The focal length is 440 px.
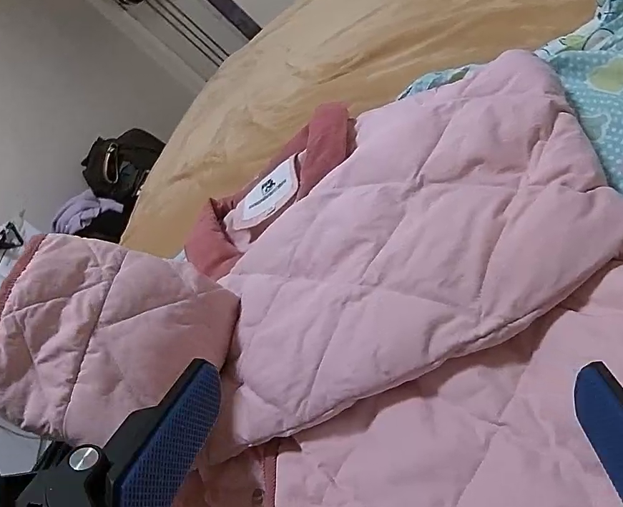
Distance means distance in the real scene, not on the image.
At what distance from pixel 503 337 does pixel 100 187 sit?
2296 millimetres

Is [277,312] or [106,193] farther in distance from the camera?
[106,193]

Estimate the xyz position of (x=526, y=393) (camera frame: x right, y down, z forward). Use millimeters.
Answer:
(88, 60, 163)

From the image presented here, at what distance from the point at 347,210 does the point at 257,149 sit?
40.8 cm

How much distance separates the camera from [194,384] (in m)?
0.10

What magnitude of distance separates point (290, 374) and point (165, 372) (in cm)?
8.3

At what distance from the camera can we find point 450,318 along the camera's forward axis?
192 mm

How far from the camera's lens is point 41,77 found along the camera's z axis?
7.059ft

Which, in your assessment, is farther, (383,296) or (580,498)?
(383,296)

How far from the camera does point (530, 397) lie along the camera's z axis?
0.16 m

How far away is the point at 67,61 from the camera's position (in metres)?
2.36

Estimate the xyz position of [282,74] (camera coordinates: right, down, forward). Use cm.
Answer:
(-6.8, -35.5, 83.6)

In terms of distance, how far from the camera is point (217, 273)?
436mm

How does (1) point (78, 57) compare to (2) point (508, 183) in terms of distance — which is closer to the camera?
(2) point (508, 183)

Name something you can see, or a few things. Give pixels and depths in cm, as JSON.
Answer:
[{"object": "pale pink quilted jacket", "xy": [437, 491], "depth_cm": 16.8}]

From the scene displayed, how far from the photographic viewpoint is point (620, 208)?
16.2cm

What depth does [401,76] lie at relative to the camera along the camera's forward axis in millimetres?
449

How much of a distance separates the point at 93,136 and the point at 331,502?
266.7 cm
